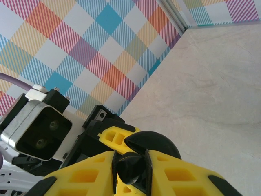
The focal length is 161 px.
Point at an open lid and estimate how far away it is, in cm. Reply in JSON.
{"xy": [157, 143], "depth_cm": 11.0}
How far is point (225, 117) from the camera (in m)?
0.41
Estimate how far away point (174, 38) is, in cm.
82.9
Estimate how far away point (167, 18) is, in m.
0.78
